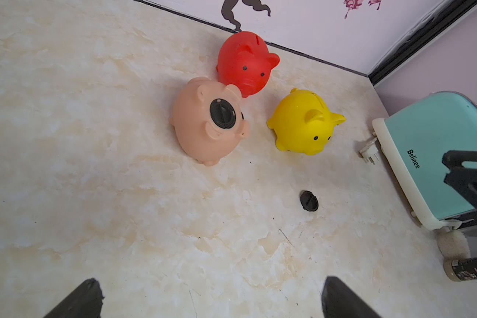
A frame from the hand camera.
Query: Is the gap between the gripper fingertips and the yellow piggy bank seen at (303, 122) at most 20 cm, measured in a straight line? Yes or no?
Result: no
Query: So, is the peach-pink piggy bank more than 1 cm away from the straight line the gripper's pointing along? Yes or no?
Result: yes
